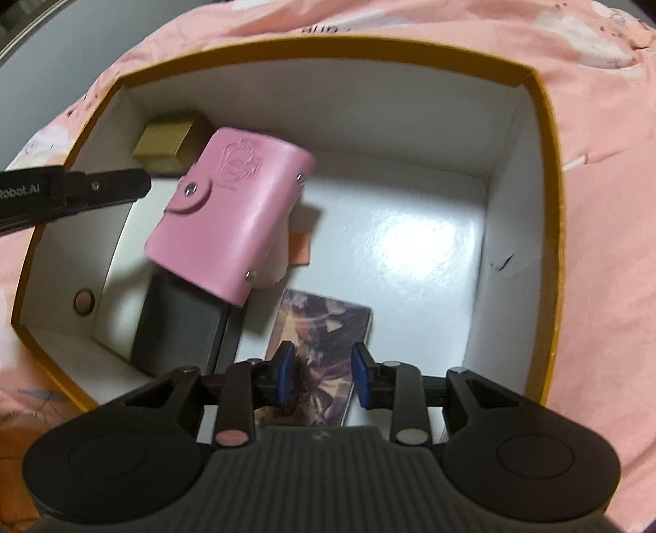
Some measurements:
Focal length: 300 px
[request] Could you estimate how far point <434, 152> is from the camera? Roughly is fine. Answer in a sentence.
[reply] The estimated depth of point <434, 152> from the camera is 19 cm.
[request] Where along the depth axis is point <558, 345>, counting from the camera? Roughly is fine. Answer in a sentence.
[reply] Seen from the camera, point <558, 345> lies at a depth of 8 cm.
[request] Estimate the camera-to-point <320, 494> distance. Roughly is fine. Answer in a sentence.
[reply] Point <320, 494> lies at roughly 4 cm from the camera.
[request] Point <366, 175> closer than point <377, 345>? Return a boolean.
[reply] false
